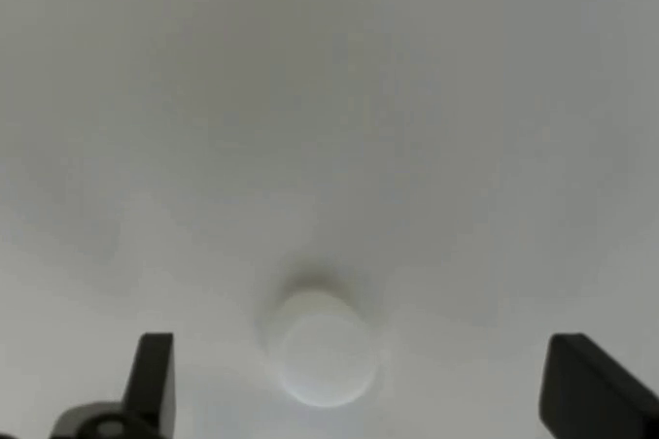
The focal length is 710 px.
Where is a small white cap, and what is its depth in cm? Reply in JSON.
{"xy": [327, 359], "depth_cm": 17.7}
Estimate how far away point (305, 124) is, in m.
0.166
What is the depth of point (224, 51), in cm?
16.4
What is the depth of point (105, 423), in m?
0.115
